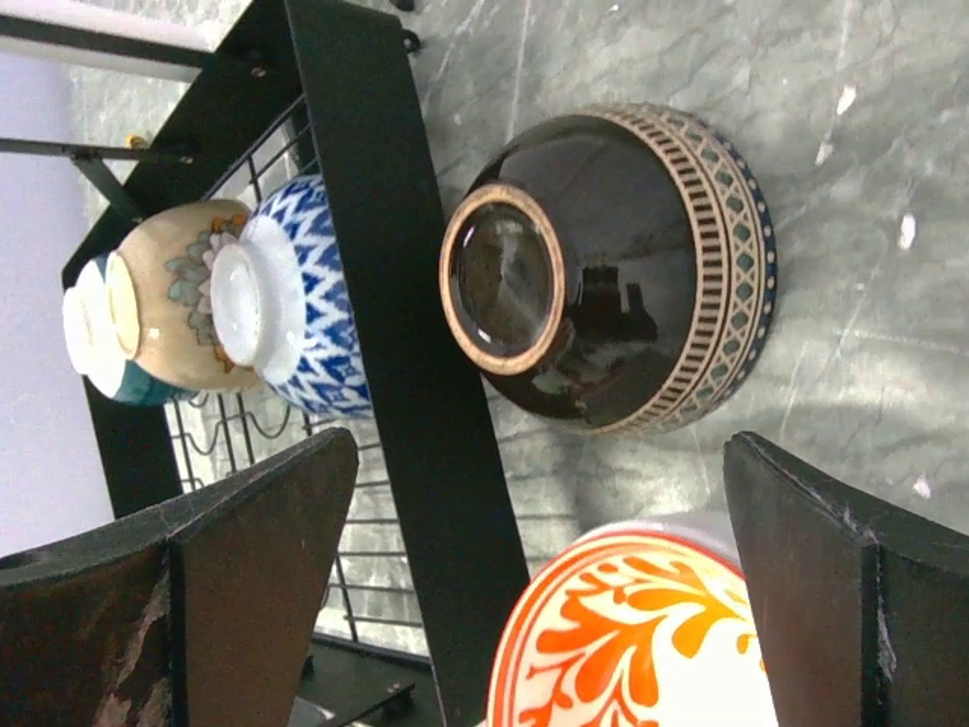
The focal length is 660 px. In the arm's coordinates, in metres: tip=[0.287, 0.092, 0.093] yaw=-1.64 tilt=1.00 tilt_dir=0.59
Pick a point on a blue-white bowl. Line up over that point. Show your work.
Blue-white bowl: pixel (277, 288)
Spot straight below the gripper: (686, 404)
Offset right in the picture ≈ -0.148 m
Offset up in the picture ≈ 0.032 m
Picture right, in the arm's axes = (cos(yaw), sin(yaw)) = (cos(-1.64), sin(-1.64)) = (-0.069, -0.998)
Picture up, in the arm's axes = (-sin(yaw), cos(yaw)) = (0.998, -0.069)
Move = offset right × picture right + offset up × picture up = -0.148 × (-0.069, -0.998) + 0.032 × (0.998, -0.069) = (0.042, 0.145) m
New position = tip + move = (0.287, 0.092) + (0.042, 0.145) = (0.329, 0.237) m
Distance to move = √(0.042² + 0.145²) = 0.151 m
Lined up before the move (within 0.02 m)? 0.151 ≥ 0.02, so no
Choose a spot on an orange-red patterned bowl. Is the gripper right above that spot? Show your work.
Orange-red patterned bowl: pixel (630, 650)
Spot straight below the gripper: (686, 404)
Offset right in the picture ≈ -0.013 m
Offset up in the picture ≈ -0.079 m
Picture right, in the arm's axes = (cos(yaw), sin(yaw)) = (cos(-1.64), sin(-1.64)) = (-0.069, -0.998)
Picture up, in the arm's axes = (-sin(yaw), cos(yaw)) = (0.998, -0.069)
Move = offset right × picture right + offset up × picture up = -0.013 × (-0.069, -0.998) + (-0.079) × (0.998, -0.069) = (-0.078, 0.018) m
New position = tip + move = (0.287, 0.092) + (-0.078, 0.018) = (0.209, 0.110) m
Distance to move = √((-0.078)² + 0.018²) = 0.080 m
Lined up (within 0.02 m)? 0.080 ≥ 0.02, so no
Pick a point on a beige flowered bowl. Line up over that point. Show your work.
Beige flowered bowl: pixel (158, 265)
Spot straight below the gripper: (686, 404)
Offset right in the picture ≈ -0.270 m
Offset up in the picture ≈ 0.041 m
Picture right, in the arm's axes = (cos(yaw), sin(yaw)) = (cos(-1.64), sin(-1.64)) = (-0.069, -0.998)
Picture up, in the arm's axes = (-sin(yaw), cos(yaw)) = (0.998, -0.069)
Move = offset right × picture right + offset up × picture up = -0.270 × (-0.069, -0.998) + 0.041 × (0.998, -0.069) = (0.060, 0.267) m
New position = tip + move = (0.287, 0.092) + (0.060, 0.267) = (0.347, 0.359) m
Distance to move = √(0.060² + 0.267²) = 0.274 m
Lined up before the move (within 0.02 m)? 0.274 ≥ 0.02, so no
